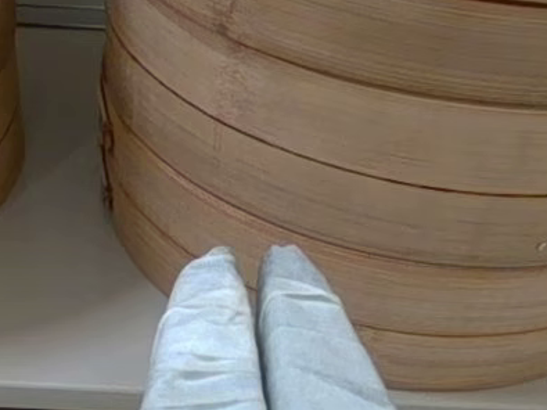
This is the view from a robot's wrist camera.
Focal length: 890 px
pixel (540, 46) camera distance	221 mm.
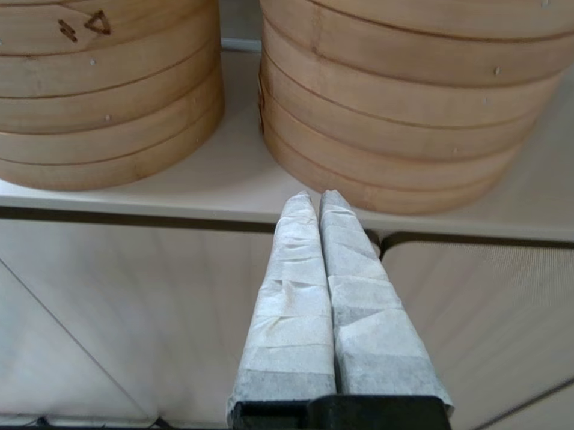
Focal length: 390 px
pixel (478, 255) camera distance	285 mm.
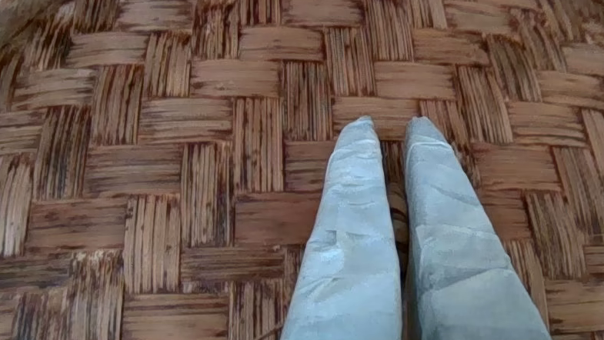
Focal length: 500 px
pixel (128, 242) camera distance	141 mm.
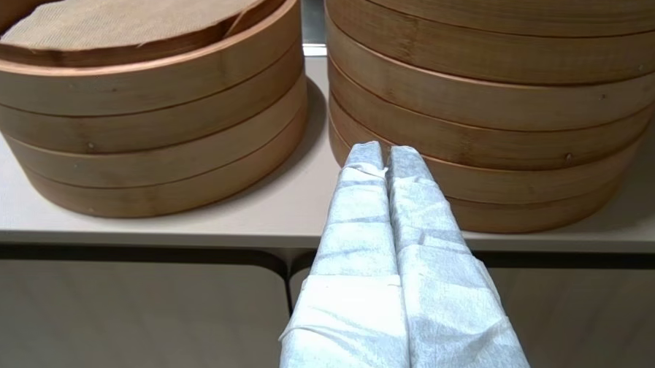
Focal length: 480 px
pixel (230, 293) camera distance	434 mm.
